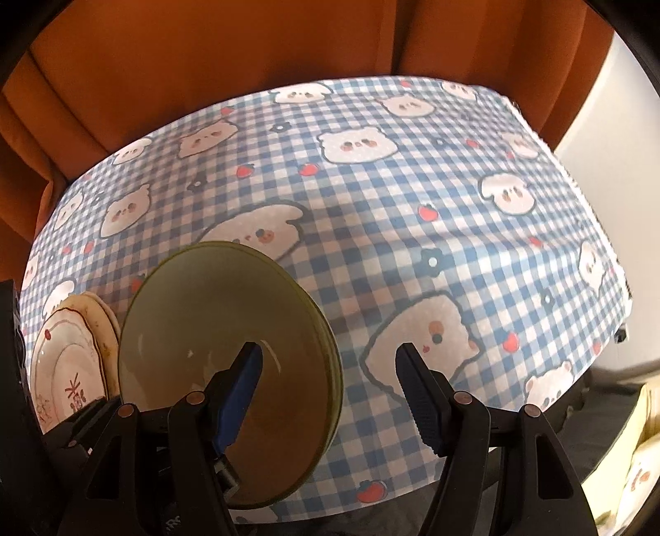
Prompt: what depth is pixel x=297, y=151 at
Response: 11.3 in

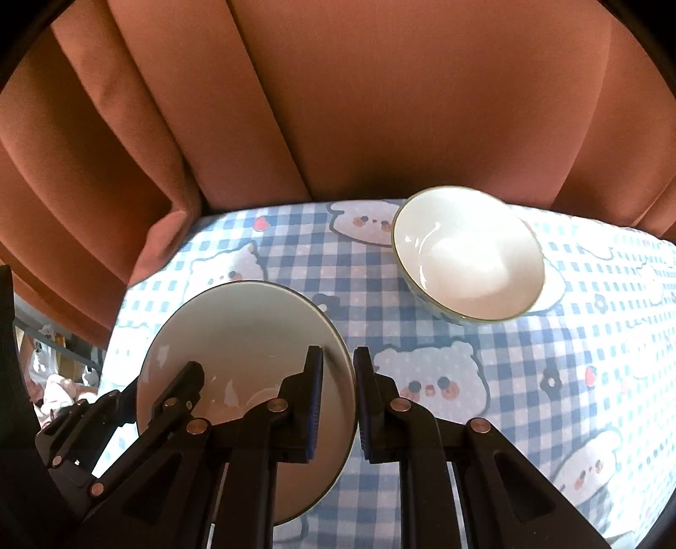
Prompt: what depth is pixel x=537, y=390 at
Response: 6.6 in

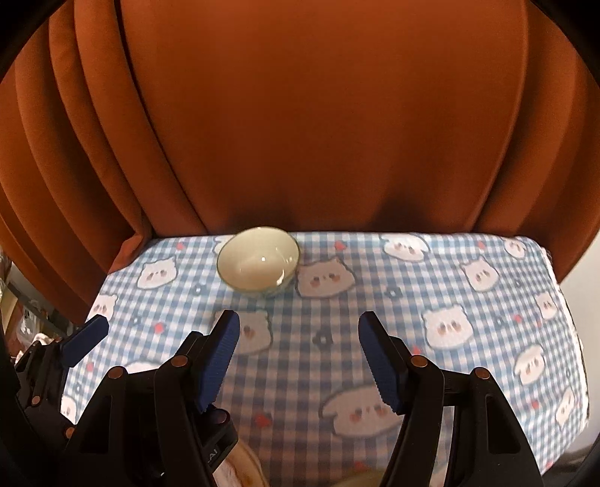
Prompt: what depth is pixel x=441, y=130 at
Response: 10.5 in

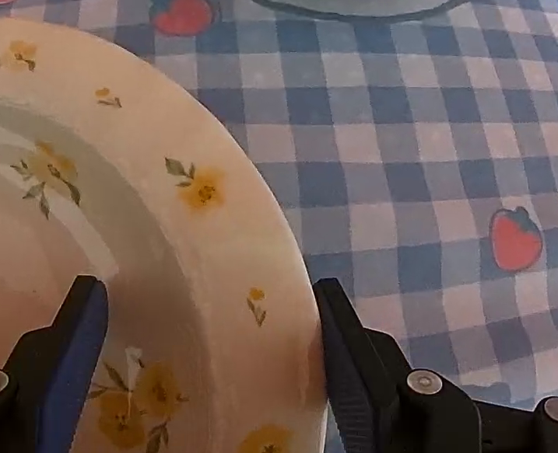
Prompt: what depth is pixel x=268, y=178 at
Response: 5.8 in

